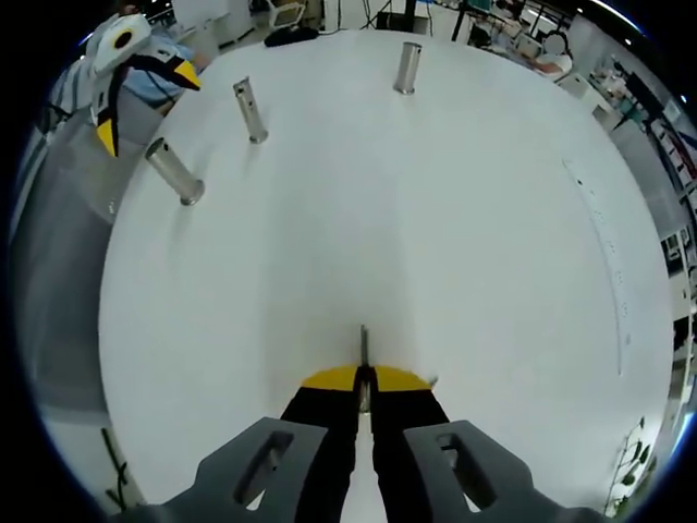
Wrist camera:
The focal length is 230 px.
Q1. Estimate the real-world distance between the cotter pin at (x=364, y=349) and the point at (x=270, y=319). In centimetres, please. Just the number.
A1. 5.8

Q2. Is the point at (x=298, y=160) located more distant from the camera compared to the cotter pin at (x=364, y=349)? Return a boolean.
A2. true

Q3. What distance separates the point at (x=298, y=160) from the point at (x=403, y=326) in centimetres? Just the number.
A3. 14.5

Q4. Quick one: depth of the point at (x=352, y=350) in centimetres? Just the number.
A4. 12.5

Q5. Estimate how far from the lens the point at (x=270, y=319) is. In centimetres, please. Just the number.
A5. 12.8

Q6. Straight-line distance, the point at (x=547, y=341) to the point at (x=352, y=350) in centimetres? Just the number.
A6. 14.9

